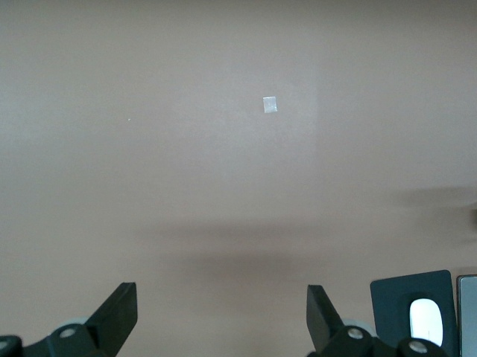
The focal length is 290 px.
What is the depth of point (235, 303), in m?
0.59
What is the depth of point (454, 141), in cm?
55.4
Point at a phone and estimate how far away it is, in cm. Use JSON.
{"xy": [466, 282], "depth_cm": 56.9}
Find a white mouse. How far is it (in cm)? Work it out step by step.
Pixel: (425, 312)
Edges: (410, 323), (441, 321)
Size in the image = √((441 − 410)² + (323 − 321)²) = 31 px
True size ≈ 6.0 cm
Distance from the camera = focal length × true size / size in the image = 290 × 6.0 / 31 = 56.1 cm
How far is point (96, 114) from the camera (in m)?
0.57
